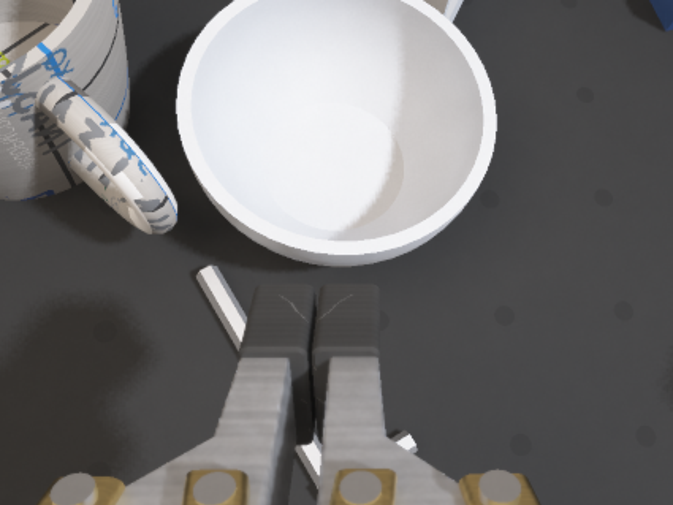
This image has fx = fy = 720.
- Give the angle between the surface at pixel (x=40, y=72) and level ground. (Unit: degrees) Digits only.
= 89
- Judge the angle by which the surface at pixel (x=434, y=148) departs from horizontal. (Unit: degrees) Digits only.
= 51
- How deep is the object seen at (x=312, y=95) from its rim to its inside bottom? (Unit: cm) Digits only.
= 3.4
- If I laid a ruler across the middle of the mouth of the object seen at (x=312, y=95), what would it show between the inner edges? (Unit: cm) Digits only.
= 7.7
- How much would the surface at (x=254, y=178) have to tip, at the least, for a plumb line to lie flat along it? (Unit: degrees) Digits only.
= 48
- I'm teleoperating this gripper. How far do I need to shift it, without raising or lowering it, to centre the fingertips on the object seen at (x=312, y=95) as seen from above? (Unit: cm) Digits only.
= 7.4
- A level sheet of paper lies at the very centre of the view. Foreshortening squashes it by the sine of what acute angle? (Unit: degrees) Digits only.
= 69
